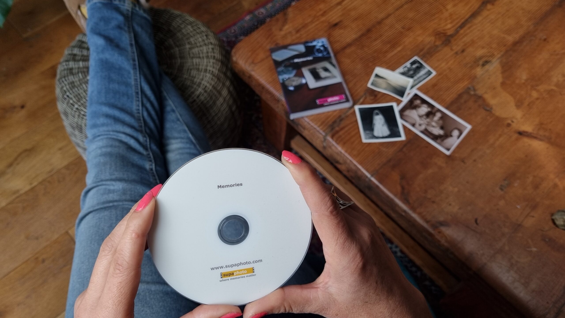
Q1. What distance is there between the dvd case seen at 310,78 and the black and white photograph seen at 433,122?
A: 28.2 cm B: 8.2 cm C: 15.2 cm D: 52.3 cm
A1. A: 28.2 cm

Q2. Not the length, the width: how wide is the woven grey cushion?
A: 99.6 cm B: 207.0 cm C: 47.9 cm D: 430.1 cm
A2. C: 47.9 cm

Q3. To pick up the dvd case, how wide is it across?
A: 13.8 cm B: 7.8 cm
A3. A: 13.8 cm

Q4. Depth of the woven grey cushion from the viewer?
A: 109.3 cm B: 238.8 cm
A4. A: 109.3 cm

